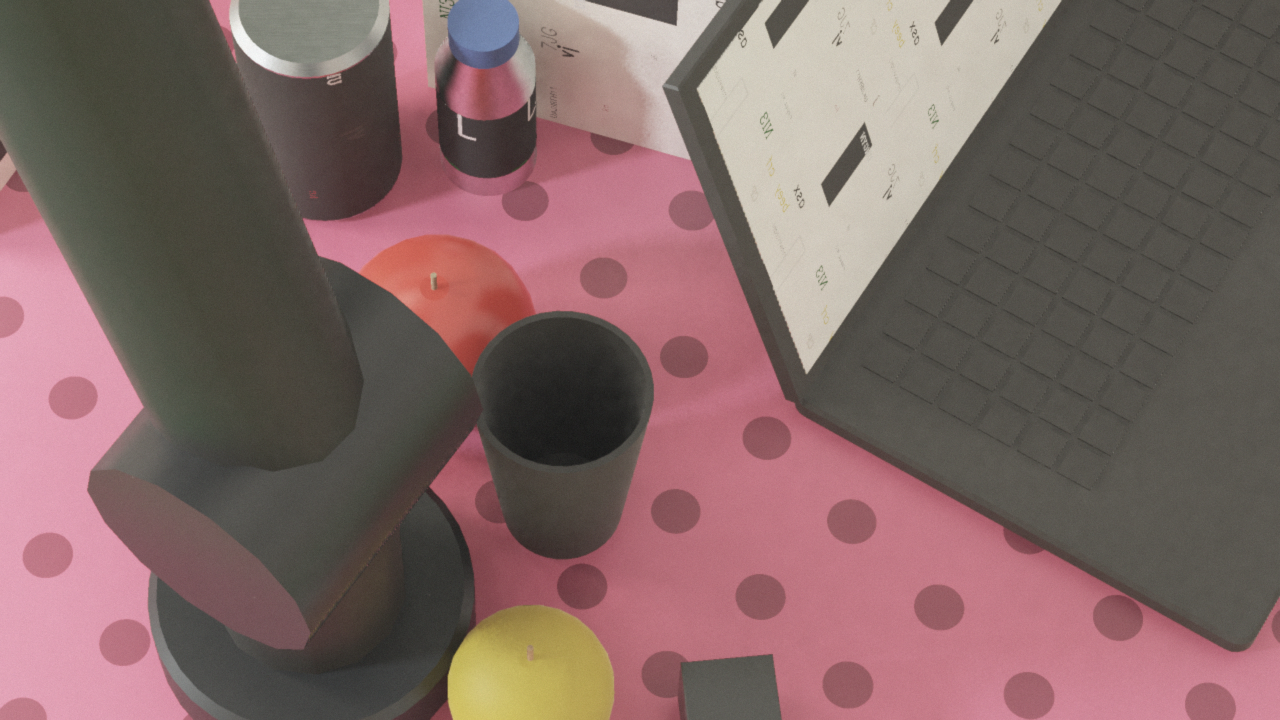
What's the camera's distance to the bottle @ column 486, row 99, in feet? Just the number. 4.3
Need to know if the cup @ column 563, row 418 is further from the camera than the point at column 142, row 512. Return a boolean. true
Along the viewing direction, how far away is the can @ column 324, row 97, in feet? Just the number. 4.2
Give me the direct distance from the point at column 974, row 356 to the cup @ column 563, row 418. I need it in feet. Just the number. 0.6
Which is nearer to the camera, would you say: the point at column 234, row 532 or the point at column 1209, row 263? point at column 234, row 532
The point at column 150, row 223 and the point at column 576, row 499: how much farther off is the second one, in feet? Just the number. 0.8
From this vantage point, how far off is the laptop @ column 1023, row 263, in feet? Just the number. 4.4
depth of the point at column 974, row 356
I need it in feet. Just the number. 4.4
